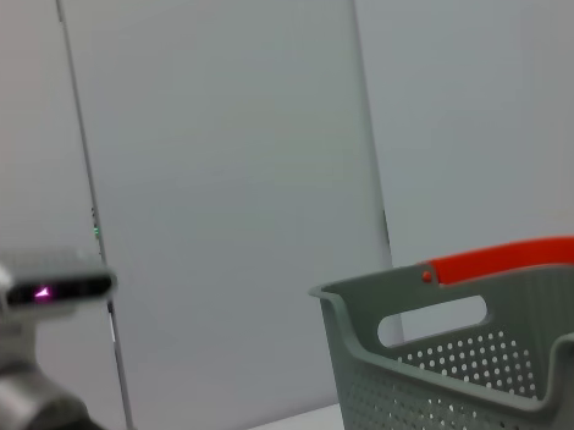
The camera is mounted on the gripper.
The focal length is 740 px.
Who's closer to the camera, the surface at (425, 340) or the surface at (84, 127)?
surface at (425, 340)

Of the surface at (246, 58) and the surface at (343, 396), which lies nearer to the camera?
surface at (343, 396)

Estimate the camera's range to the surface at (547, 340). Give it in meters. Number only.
0.673

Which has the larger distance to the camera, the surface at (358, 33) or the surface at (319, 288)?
surface at (358, 33)

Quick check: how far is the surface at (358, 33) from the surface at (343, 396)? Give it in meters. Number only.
0.548

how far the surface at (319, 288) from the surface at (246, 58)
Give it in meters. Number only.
0.410

